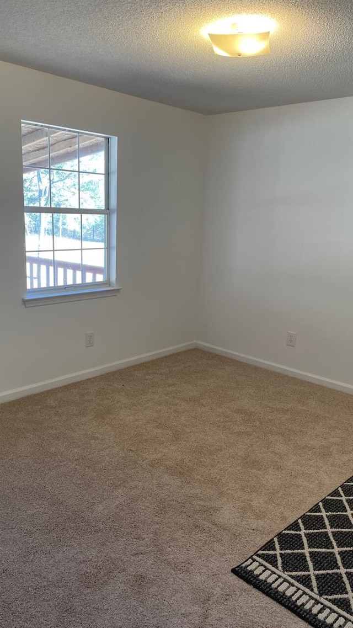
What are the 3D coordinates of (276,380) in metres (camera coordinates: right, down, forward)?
(0.85, 0.56, 4.01)

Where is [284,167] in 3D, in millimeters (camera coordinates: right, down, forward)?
(899, -1221, 3934)

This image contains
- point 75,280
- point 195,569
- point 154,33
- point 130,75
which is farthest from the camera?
point 75,280

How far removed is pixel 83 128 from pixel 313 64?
1644 millimetres

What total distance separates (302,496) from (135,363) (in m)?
2.16

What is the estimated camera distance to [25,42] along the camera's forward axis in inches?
98.3

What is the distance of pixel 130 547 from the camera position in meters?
2.02

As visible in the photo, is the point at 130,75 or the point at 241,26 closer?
the point at 241,26

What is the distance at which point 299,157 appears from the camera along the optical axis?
3.82m

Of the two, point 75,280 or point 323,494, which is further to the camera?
point 75,280

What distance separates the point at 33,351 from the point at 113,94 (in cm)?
202

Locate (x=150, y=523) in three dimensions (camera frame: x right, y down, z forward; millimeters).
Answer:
(-118, 964, 2174)

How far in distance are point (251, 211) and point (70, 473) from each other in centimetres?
274

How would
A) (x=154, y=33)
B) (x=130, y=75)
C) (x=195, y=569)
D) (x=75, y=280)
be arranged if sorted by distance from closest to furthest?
(x=195, y=569) → (x=154, y=33) → (x=130, y=75) → (x=75, y=280)

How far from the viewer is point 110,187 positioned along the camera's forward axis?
3785 mm

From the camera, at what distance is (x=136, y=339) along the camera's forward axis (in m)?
4.24

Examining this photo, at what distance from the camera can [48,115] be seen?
323cm

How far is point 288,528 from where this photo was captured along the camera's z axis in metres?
2.17

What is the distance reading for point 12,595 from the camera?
1.76 m

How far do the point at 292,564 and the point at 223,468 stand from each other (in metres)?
0.75

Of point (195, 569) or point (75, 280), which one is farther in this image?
point (75, 280)

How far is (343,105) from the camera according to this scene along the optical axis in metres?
3.49

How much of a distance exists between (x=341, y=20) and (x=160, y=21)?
2.60 ft
